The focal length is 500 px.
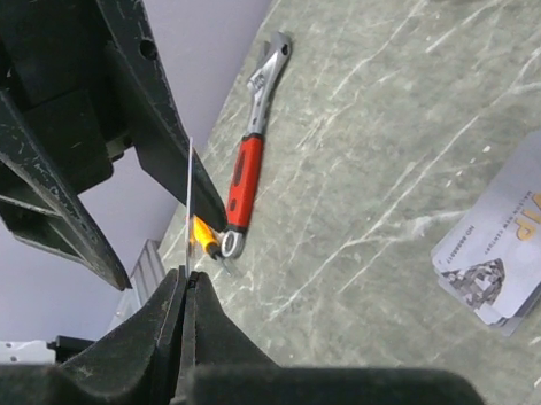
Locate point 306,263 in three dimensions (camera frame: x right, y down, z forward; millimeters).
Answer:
(28, 51, 421)

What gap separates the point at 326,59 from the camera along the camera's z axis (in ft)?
1.592

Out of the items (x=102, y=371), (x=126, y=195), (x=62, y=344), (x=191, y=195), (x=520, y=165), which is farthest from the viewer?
(x=126, y=195)

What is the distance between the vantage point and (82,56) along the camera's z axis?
21.4 centimetres

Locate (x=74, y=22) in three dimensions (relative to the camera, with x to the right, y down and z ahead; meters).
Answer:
(-0.084, -0.077, 0.206)

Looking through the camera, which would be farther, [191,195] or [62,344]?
[62,344]

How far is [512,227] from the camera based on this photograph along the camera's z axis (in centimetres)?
27.3

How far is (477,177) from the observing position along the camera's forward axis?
0.309 metres

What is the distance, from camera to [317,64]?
1.624 feet

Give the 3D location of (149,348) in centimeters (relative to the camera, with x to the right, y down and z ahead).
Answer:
(-2.1, 2.5, 8.4)

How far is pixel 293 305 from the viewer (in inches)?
16.45

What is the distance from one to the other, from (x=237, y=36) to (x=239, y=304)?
14.26 inches

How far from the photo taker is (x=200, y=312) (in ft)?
0.343

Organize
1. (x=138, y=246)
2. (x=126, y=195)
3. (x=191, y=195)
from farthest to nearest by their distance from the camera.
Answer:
(x=138, y=246) > (x=126, y=195) > (x=191, y=195)

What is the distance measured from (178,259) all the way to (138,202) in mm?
125

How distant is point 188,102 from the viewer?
674mm

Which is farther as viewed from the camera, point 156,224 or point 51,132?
point 156,224

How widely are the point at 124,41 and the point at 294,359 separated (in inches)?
11.17

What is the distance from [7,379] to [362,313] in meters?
0.337

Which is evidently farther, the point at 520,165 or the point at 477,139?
the point at 477,139

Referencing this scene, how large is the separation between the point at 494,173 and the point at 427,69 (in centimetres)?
10.5

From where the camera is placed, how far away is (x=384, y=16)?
0.429m

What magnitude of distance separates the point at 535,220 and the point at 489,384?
0.086 m
